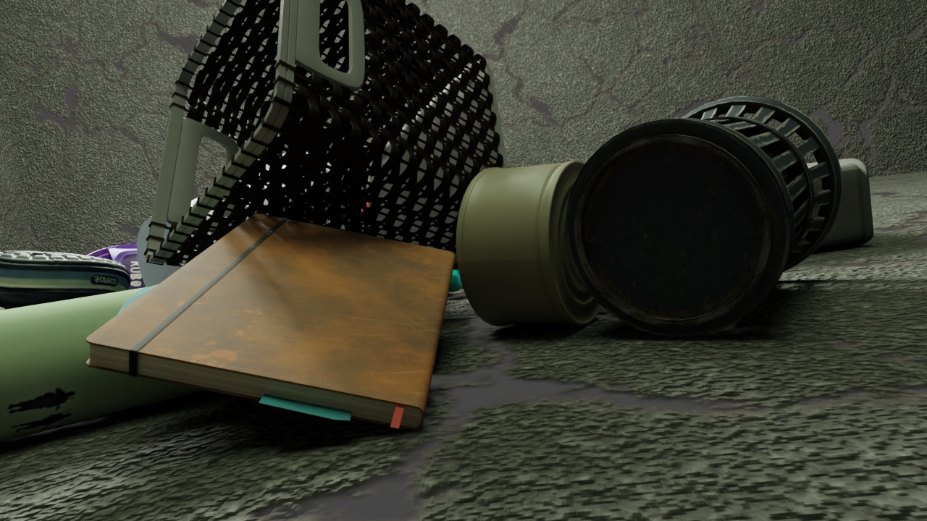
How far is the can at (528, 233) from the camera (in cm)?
51.7
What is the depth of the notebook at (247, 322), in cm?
41.1
